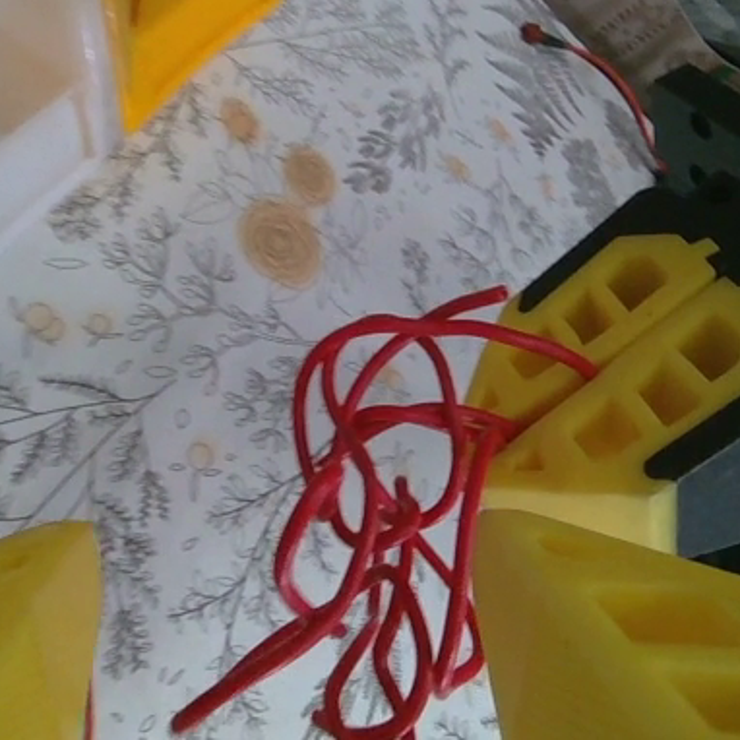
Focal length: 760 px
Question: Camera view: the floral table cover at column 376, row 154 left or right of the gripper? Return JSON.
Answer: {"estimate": "right"}

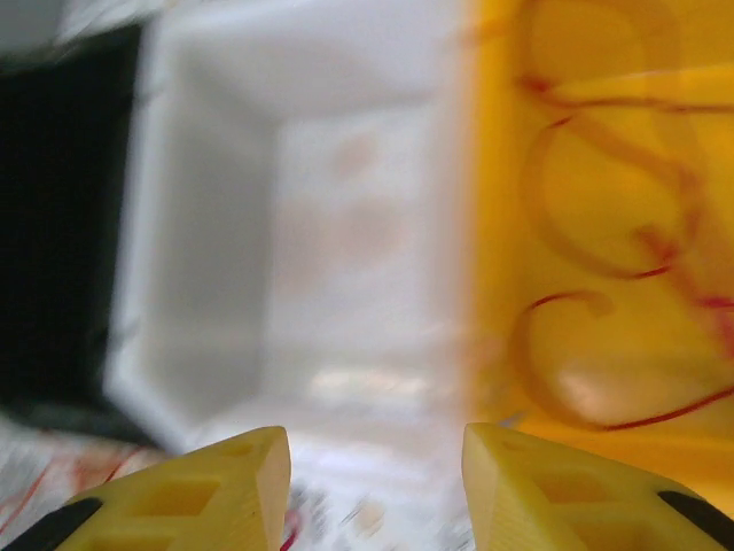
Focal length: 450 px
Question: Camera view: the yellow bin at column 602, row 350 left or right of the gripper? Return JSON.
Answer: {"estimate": "right"}

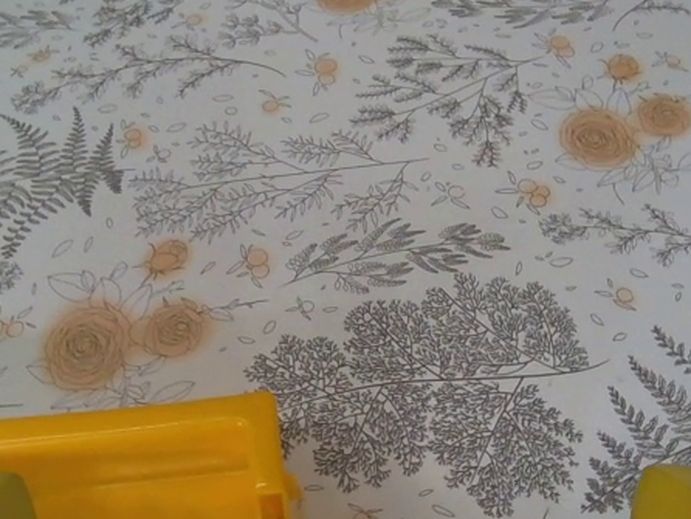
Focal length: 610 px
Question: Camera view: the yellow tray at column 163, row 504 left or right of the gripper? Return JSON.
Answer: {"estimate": "left"}

